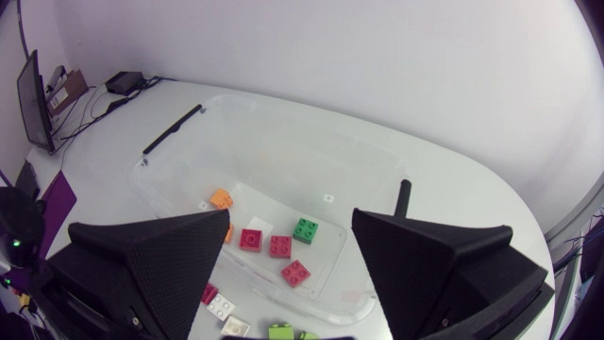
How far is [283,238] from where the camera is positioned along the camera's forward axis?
31.2 centimetres

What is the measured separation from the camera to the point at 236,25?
0.49m

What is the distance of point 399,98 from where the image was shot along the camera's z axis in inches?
18.73

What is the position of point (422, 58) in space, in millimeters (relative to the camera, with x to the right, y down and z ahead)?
(289, -226, 379)

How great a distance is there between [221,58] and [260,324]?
0.68 m

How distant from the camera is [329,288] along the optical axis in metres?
0.28

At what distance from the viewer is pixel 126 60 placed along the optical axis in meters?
0.75

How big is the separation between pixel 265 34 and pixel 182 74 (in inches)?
15.89

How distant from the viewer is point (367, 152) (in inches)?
9.58

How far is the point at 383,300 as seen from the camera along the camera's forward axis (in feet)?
0.23

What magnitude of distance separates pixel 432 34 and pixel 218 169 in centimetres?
50.9

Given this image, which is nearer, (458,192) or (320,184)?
(320,184)

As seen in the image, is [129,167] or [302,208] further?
[129,167]

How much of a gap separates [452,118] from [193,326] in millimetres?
699

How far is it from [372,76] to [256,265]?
1.548 feet

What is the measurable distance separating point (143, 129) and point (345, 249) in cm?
61.3

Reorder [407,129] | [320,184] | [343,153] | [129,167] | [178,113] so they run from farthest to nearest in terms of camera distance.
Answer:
[178,113] → [407,129] → [129,167] → [320,184] → [343,153]

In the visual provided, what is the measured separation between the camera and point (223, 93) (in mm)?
633

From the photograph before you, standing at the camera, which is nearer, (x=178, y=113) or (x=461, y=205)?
(x=461, y=205)

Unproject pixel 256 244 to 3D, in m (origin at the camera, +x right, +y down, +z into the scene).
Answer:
(-0.057, 0.130, 0.308)

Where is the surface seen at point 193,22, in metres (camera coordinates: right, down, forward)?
(-0.308, -0.425, 0.515)

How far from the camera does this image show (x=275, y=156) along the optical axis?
322 millimetres

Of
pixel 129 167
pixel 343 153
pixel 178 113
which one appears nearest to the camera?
pixel 343 153
